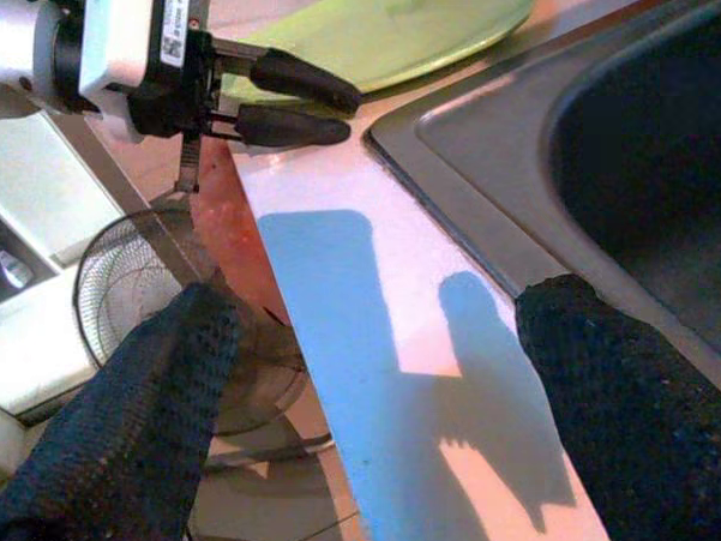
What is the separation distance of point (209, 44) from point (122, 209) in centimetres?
61.6

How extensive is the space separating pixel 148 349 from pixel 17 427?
109.1 centimetres

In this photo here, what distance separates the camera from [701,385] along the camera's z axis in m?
0.064

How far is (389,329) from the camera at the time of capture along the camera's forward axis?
0.520 feet

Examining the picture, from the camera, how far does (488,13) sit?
0.312m

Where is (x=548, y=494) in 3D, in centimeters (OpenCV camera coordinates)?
(4.3, 5.1, 11.1)

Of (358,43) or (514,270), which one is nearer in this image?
(514,270)

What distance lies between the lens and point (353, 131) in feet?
0.849

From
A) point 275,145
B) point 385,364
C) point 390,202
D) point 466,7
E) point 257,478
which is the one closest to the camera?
point 385,364

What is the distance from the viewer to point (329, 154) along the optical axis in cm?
24.9

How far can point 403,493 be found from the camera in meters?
0.122

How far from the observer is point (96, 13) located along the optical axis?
6.95 inches

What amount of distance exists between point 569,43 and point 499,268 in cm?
17.4

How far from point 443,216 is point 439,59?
123 mm

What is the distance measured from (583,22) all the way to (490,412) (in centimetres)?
25.6

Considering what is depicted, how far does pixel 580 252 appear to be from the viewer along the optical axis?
163 mm

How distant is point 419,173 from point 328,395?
108 mm

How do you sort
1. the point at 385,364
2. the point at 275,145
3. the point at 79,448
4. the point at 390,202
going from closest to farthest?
1. the point at 79,448
2. the point at 385,364
3. the point at 390,202
4. the point at 275,145

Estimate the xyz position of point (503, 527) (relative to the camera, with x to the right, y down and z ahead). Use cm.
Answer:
(3.2, 5.8, 10.9)

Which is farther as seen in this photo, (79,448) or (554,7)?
(554,7)

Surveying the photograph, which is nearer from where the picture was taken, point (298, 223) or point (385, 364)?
point (385, 364)

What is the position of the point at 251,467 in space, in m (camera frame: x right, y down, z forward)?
(-0.234, 0.420, 1.027)

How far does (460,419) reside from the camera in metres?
0.130
